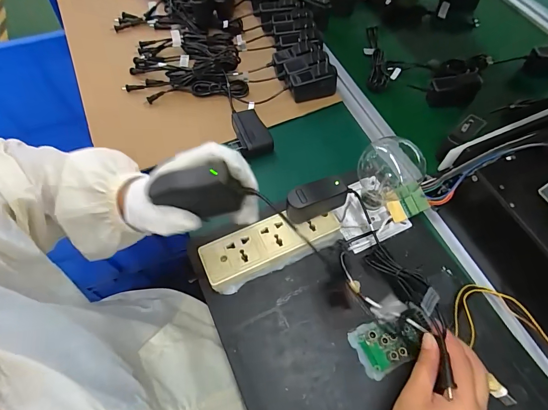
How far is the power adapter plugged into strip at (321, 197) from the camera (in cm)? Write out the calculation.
Edge pixels: (286, 210), (347, 186)
True span ≈ 7.9 cm
Span in pixels = sqrt((347 - 286)^2 + (210 - 186)^2) = 66 px
Focal length ≈ 330 px
Depth = focal length * true span / span in pixels = 330 * 7.9 / 66 = 39.5 cm
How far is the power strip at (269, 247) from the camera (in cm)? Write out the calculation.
Edge pixels: (204, 272), (334, 216)
True span ≈ 17.3 cm
Span in pixels = sqrt((334 - 204)^2 + (272 - 216)^2) = 142 px
Depth = focal length * true span / span in pixels = 330 * 17.3 / 142 = 40.2 cm
